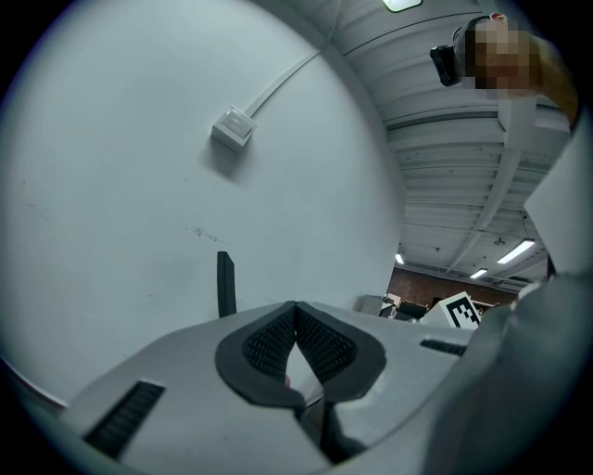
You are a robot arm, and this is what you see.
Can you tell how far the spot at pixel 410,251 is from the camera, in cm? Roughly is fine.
Approximately 401 centimetres.

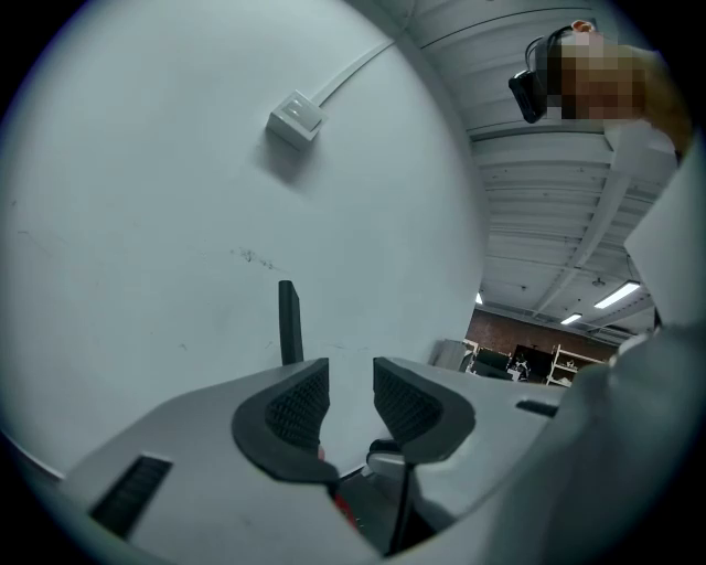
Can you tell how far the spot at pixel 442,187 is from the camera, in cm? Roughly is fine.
Approximately 68 centimetres.

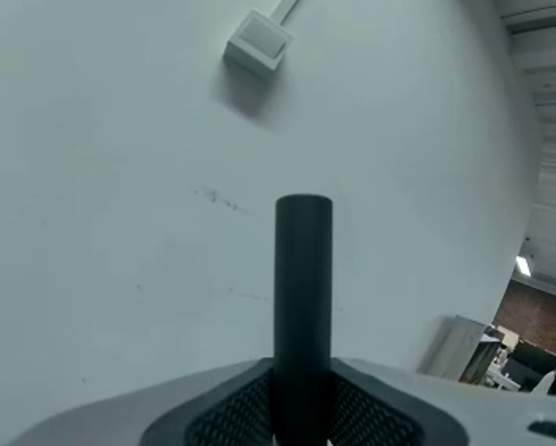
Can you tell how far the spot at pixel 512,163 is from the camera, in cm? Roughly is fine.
Approximately 96 centimetres.

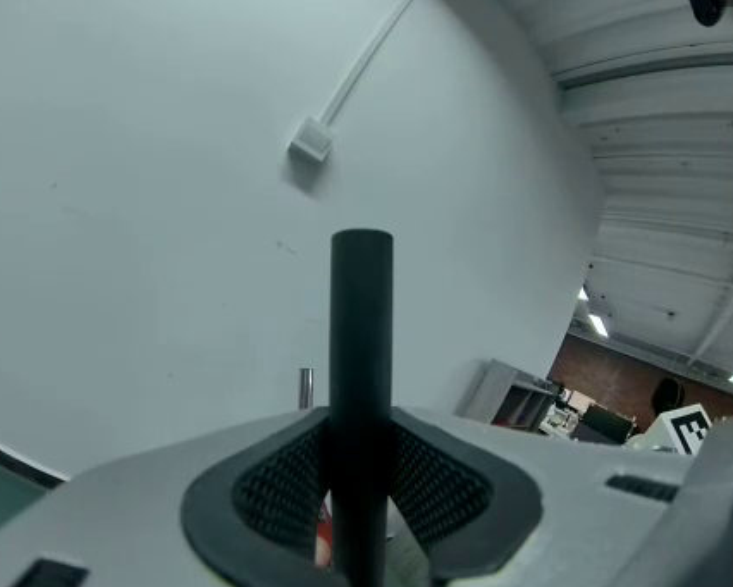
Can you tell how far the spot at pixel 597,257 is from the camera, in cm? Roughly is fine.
Approximately 262 centimetres.

